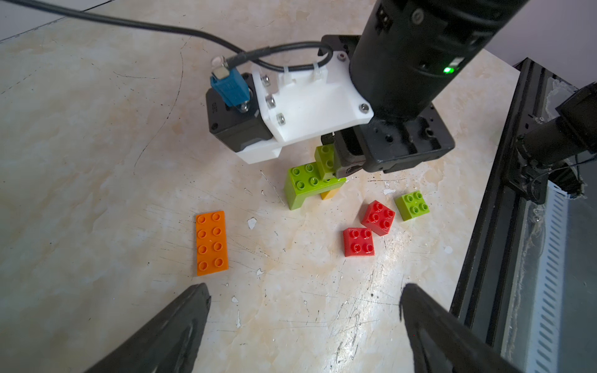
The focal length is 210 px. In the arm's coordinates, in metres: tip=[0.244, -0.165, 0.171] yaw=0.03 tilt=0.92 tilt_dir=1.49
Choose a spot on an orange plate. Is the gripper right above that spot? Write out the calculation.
Orange plate: at (212, 247)
Where the gripper would land: (281, 289)
Gap right in the image ≈ -0.080 m
Gap up in the image ≈ 0.040 m
Image right, in the arm's axes = (cos(yaw), sin(yaw)) = (cos(0.03), sin(0.03)) = (1.000, 0.030)
Image up, in the arm's axes = (-sin(yaw), cos(yaw)) = (-0.030, 1.000)
Move = gap right * image right + gap up * image up = -0.080 * (1.000, 0.030) + 0.040 * (-0.030, 1.000) = (-0.081, 0.038) m
New position = tip + move = (0.244, -0.165) + (-0.081, 0.038) = (0.163, -0.127) m
Length of the move = sqrt((-0.081)^2 + 0.038^2) = 0.089 m
Lined up (within 0.02 m)? 0.089 >= 0.02, so no
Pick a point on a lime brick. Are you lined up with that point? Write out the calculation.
Lime brick: at (411, 205)
Where the gripper would land: (281, 289)
Gap right in the image ≈ 0.177 m
Gap up in the image ≈ 0.098 m
Image right, in the arm's axes = (cos(yaw), sin(yaw)) = (cos(0.03), sin(0.03)) = (1.000, 0.030)
Image up, in the arm's axes = (-sin(yaw), cos(yaw)) = (-0.030, 1.000)
Move = gap right * image right + gap up * image up = 0.177 * (1.000, 0.030) + 0.098 * (-0.030, 1.000) = (0.174, 0.103) m
New position = tip + move = (0.244, -0.165) + (0.174, 0.103) = (0.418, -0.062) m
Length of the move = sqrt(0.174^2 + 0.103^2) = 0.202 m
Lined up (within 0.02 m)? 0.202 >= 0.02, so no
